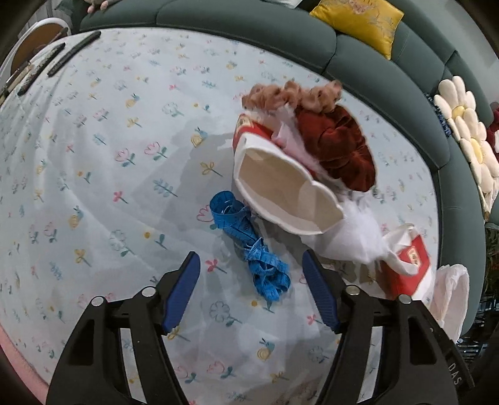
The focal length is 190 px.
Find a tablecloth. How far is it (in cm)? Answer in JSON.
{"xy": [94, 187], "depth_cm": 13.0}
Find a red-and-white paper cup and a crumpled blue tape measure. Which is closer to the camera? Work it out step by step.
Red-and-white paper cup: at (281, 190), depth: about 10.2 cm
Crumpled blue tape measure: at (249, 246), depth: about 13.2 cm
Compare the depths: 10.2 < 13.2
Answer: red-and-white paper cup
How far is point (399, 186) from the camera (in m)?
0.214
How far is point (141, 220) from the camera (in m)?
0.134
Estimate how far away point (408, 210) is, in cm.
20.5
